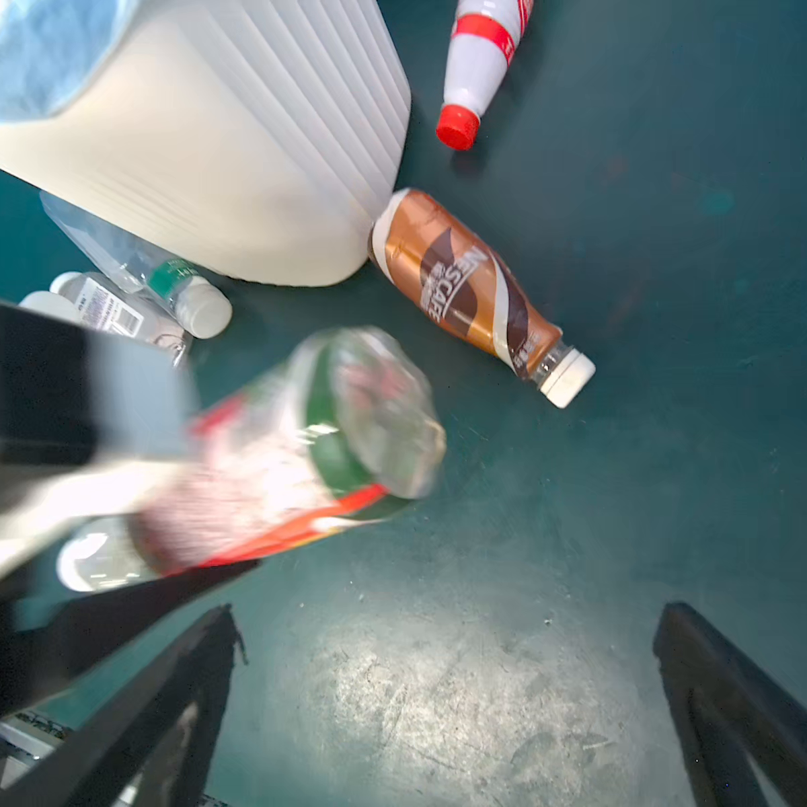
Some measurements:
Input: If the photo were rotated 180 degrees, which side would the ribbed cream bin @ x=231, y=138 end up on, right or left?
Output: Right
Input: Suppose the image is mirrored across its horizontal midline. Is the ribbed cream bin @ x=231, y=138 then left or right of centre?
Output: Left
